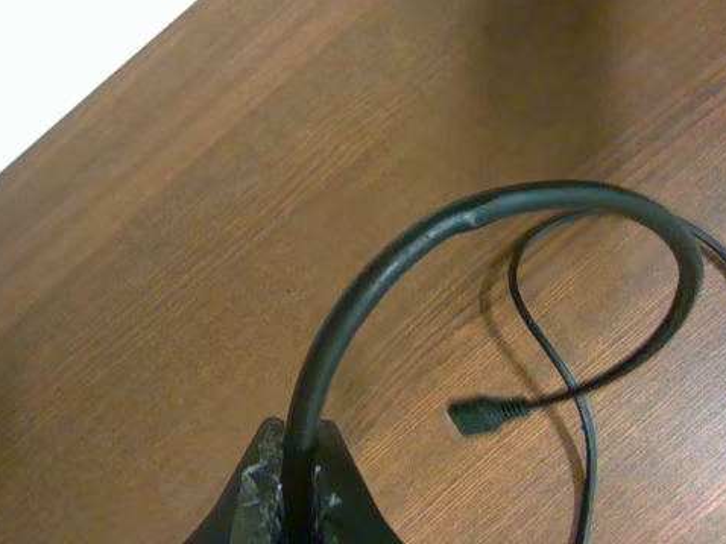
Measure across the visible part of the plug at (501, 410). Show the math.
Physical span: about 5.2 cm
Edge pixels: (453, 420), (529, 405)
Span in the image = sqrt((529 - 453)^2 + (420 - 405)^2) = 77 px
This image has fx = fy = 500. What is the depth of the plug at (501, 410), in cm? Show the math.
Distance = focal length * physical span / span in the image = 500 * 5.2 / 77 = 33.8 cm
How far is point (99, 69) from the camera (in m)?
0.49
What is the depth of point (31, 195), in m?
0.48
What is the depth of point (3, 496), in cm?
40.4
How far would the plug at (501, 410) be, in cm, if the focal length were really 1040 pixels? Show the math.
Distance = focal length * physical span / span in the image = 1040 * 5.2 / 77 = 70.2 cm
